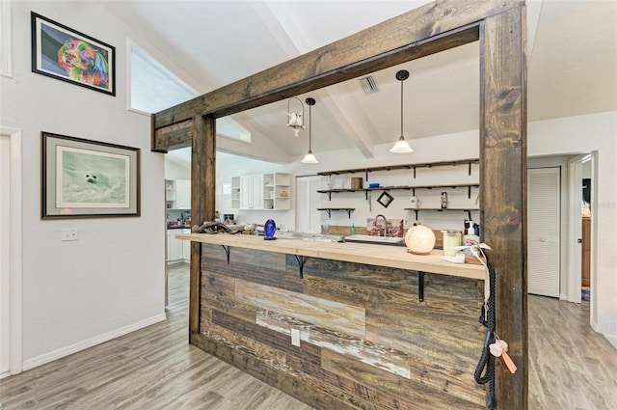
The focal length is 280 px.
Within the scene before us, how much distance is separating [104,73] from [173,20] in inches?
36.5

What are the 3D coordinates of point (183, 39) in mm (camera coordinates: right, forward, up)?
(-1469, 3311, 1951)

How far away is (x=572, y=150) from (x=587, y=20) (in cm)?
174

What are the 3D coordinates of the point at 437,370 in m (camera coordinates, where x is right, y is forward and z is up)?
(0.72, 1.57, -0.92)

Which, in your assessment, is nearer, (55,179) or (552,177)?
(55,179)

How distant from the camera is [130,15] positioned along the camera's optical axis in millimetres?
3098

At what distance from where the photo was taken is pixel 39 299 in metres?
2.55

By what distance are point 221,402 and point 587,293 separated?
5.28 meters

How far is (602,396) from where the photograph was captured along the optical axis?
2.16 meters

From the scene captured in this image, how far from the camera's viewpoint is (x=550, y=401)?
2.09m

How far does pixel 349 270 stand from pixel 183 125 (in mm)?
2428

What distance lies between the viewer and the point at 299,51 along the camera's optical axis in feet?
9.58

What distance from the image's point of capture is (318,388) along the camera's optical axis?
2.01m

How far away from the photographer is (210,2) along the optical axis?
2732 millimetres

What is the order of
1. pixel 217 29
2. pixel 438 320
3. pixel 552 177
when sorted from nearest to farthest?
pixel 438 320 < pixel 217 29 < pixel 552 177

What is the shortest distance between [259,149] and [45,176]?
3135 mm

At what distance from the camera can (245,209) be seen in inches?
261

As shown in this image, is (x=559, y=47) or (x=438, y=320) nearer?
(x=438, y=320)

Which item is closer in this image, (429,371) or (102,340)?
(429,371)

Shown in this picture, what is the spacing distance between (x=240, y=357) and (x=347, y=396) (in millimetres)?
1040

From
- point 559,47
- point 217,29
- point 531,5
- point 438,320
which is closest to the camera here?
point 438,320

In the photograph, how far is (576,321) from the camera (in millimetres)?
3484

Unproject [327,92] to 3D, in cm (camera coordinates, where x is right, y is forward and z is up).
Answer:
(23, 348, 139)
